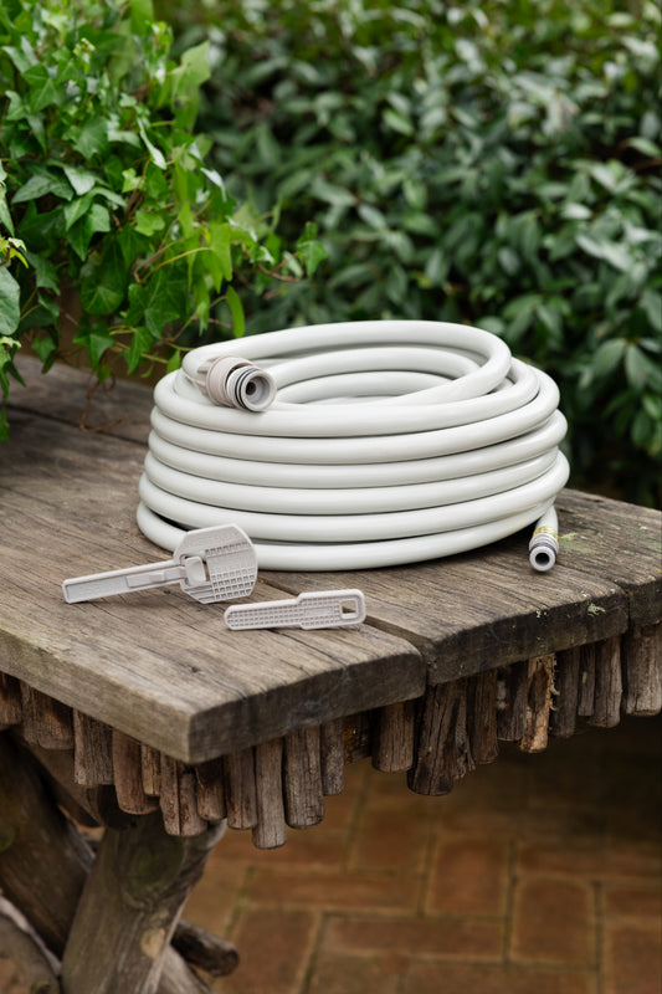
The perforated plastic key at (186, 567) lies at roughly 1.27 metres from the camera.
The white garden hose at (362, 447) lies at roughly 1.31 metres from the camera.
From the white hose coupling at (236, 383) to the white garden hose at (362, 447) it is 0.11 metres.
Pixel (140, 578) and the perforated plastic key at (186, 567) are 0.04 metres apart.
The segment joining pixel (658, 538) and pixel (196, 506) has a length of 0.38 metres.
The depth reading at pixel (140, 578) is 1.28 metres.
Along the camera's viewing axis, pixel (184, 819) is 1.23 metres out.
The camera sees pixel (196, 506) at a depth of 1.36 metres.
